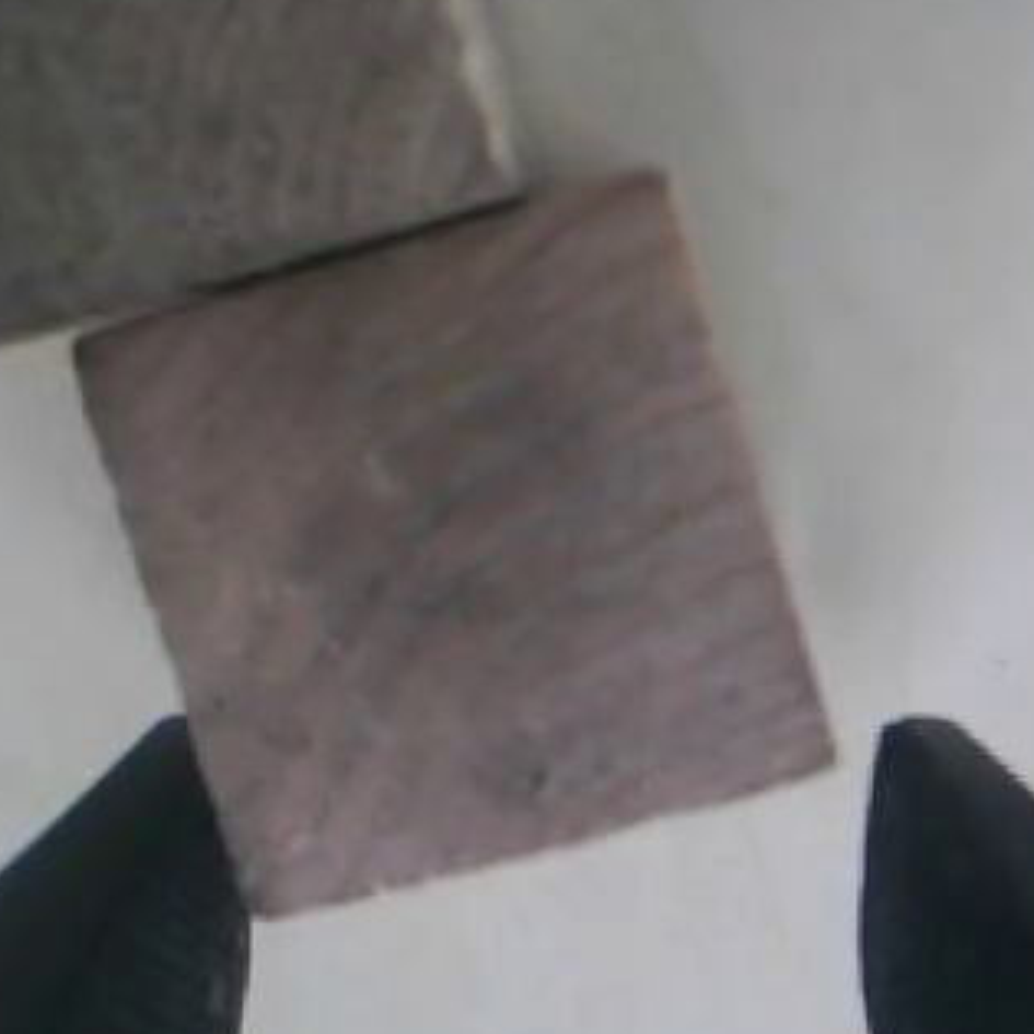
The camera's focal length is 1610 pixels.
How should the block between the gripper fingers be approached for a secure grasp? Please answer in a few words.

Align the fingers with opposite sides.

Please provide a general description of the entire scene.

Two brownish blocks with streaked, wood-like surfaces rest against each other on a pale surface. One block is near the centre and appears tilted, while the other is partly visible at the upper left. Two dark gripper fingers extend into view from the lower left and lower right.

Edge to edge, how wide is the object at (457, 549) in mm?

38 mm, roughly.

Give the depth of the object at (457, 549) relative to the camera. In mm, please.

Roughly 98 mm.

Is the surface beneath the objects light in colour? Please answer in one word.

Yes

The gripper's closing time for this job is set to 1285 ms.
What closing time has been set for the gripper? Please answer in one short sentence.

The gripper's closing time is set to 1285 ms.

